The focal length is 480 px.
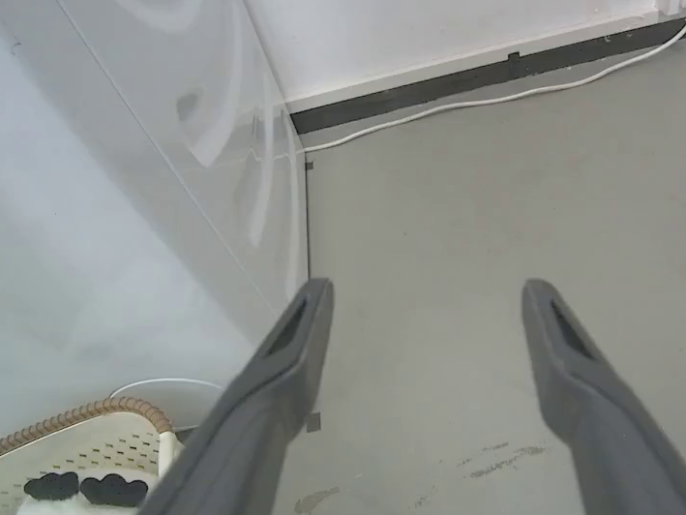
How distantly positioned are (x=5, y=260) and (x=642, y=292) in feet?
1.94

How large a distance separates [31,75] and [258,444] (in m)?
0.24

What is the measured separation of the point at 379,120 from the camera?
0.85m

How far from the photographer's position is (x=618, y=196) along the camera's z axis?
603 mm

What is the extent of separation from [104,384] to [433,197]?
1.554 feet

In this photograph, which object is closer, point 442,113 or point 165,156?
point 165,156

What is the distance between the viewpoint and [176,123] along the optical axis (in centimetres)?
37.1

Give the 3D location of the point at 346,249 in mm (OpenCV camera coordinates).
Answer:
(6, -13, 682)

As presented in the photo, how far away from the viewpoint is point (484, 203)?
2.174 ft

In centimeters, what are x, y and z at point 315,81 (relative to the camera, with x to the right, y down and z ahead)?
(-4.4, -29.4, 80.5)

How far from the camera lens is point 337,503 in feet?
1.52

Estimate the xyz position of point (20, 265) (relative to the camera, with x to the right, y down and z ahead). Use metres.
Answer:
(-0.202, 0.005, 0.326)

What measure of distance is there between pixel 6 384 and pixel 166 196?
24.3 cm

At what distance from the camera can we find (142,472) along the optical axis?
1.542 feet

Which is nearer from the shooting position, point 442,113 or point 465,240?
point 465,240

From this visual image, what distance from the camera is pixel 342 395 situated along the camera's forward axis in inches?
21.19

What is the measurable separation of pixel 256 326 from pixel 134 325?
9.4 centimetres

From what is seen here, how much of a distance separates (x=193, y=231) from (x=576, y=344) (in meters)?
0.31

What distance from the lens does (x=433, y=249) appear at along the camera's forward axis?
63.6 cm

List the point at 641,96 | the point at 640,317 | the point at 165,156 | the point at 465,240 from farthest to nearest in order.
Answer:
the point at 641,96
the point at 465,240
the point at 640,317
the point at 165,156

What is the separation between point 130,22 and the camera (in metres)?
0.34

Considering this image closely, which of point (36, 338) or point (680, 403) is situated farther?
point (680, 403)

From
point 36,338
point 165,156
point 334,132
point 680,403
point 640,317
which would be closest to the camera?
point 165,156
